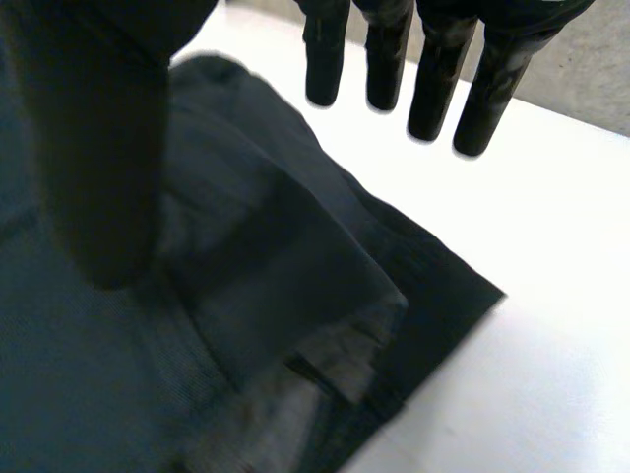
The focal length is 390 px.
Operator: How much deeper does point [582, 41] sit in the image than point [594, 218]?
Options: 6.7 centimeters | 15.6 centimeters | 10.2 centimeters
Robot: 15.6 centimeters
Operator: Looking at this photo, what's the depth of point [521, 110]?
Options: 52.1 centimeters | 33.7 centimeters | 124.7 centimeters | 80.6 centimeters
Robot: 52.1 centimeters
Operator: How far does point [585, 166] lie from the point of view of this shot?
Options: 19.6 centimeters | 41.5 centimeters | 88.1 centimeters | 187.0 centimeters
Robot: 41.5 centimeters
Operator: hey which is further back, point [283, 29] or point [550, 125]
Options: point [550, 125] | point [283, 29]
Robot: point [283, 29]
Operator: Find the distance between point [534, 91] and the camera.
Options: 55.4 centimeters | 34.4 centimeters
Robot: 55.4 centimeters
Operator: How far are point [283, 29] and point [534, 91] from each other?
Options: 25.4 centimeters | 14.4 centimeters | 44.7 centimeters | 8.2 centimeters
Robot: 44.7 centimeters
Operator: If you measured straight from point [594, 218] to point [585, 166] with a ruler, what would you get?
Options: 21.1 centimeters | 10.8 centimeters | 41.2 centimeters | 80.6 centimeters
Robot: 10.8 centimeters
